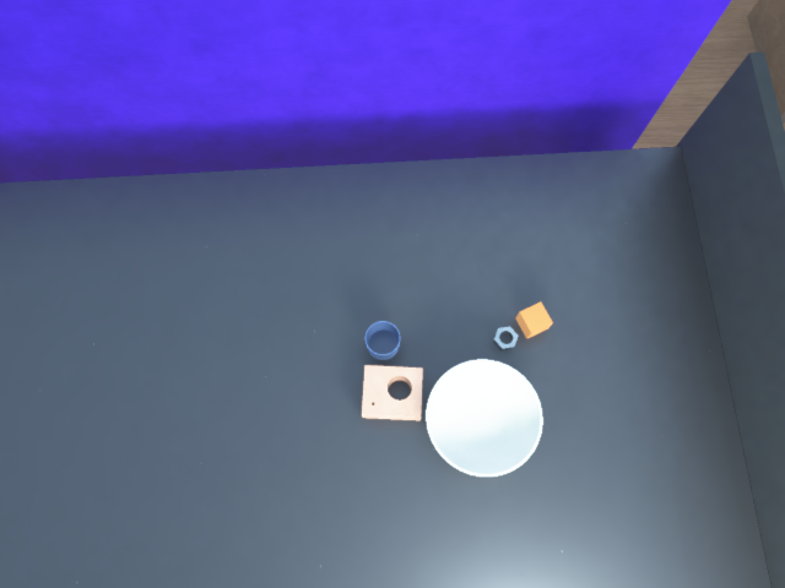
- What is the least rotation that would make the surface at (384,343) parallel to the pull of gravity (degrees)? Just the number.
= 90
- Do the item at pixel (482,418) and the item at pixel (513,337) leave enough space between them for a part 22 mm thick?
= yes
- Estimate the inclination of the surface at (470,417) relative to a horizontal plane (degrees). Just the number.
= 0
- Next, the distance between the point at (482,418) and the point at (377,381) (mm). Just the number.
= 167
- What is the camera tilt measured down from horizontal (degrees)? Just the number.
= 73
